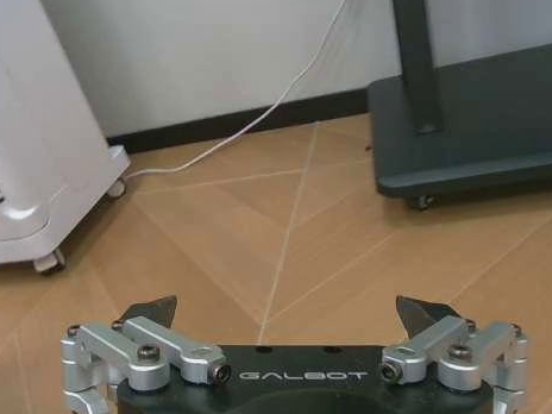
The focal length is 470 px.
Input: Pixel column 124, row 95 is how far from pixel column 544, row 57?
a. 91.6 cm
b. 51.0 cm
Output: a
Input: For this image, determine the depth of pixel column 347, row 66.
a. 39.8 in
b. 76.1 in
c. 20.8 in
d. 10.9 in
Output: a
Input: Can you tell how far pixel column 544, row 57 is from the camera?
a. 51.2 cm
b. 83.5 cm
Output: b
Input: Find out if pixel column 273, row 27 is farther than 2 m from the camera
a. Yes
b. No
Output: b
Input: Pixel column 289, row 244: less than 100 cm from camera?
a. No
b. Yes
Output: b
